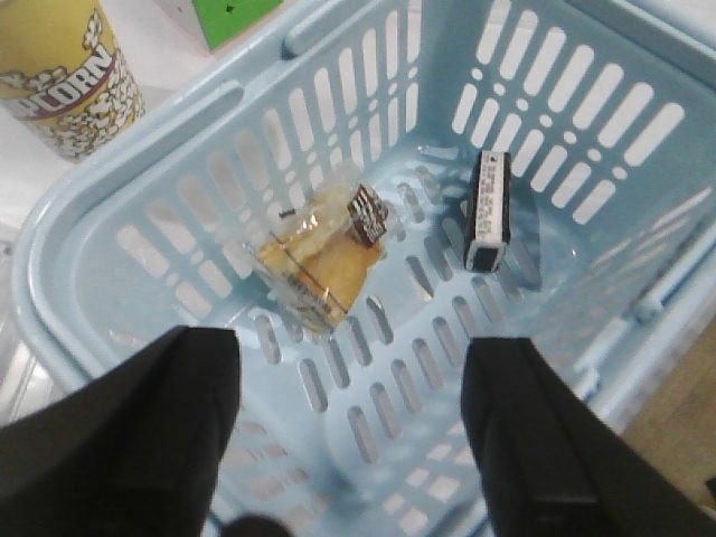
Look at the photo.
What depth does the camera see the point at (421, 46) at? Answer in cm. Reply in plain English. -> Seen from the camera, the point at (421, 46) lies at a depth of 36.0 cm.
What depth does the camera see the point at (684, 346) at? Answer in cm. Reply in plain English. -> Seen from the camera, the point at (684, 346) lies at a depth of 40.5 cm.
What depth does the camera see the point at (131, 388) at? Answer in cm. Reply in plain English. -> Seen from the camera, the point at (131, 388) lies at a depth of 8.5 cm.
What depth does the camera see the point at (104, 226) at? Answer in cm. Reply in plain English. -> Seen from the camera, the point at (104, 226) lies at a depth of 24.8 cm.
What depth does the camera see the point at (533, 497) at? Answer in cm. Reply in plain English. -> Seen from the camera, the point at (533, 497) lies at a depth of 7.2 cm.
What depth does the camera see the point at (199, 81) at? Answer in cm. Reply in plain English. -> Seen from the camera, the point at (199, 81) lies at a depth of 25.5 cm.
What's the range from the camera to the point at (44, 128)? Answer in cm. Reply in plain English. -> Measured from the camera, the point at (44, 128) is 41.0 cm away.
